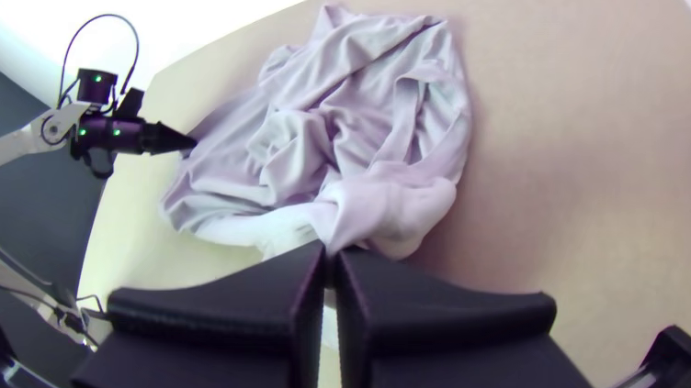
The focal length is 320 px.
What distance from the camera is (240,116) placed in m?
0.415

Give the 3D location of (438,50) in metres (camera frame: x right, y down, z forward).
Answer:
(0.105, -0.156, 0.312)

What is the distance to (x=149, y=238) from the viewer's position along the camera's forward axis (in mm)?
458

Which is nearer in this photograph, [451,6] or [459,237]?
[459,237]

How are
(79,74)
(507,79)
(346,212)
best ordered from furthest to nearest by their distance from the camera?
(79,74)
(507,79)
(346,212)

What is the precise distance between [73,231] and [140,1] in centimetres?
132.3

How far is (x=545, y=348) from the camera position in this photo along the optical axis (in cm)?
3.8

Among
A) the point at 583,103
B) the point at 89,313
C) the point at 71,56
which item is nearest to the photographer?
the point at 583,103

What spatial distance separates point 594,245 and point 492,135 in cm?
13.5

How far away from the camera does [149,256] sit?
0.440 m

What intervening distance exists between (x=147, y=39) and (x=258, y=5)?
0.375 meters

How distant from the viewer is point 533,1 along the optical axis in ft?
0.933

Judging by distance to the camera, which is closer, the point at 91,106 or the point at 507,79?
the point at 507,79

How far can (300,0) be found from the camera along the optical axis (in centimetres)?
52.5

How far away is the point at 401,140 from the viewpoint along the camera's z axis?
27.1 centimetres

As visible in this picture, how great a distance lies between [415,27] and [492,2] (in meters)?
0.118

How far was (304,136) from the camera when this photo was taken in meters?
0.287

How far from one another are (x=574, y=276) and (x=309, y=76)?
339mm

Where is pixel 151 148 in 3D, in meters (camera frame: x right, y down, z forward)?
(-0.289, -0.063, 0.403)

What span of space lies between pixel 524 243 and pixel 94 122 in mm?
534

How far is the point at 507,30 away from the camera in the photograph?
0.291 meters

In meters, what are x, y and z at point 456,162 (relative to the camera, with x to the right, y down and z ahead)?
(0.093, -0.025, 0.254)

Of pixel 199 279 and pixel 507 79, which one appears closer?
pixel 507 79
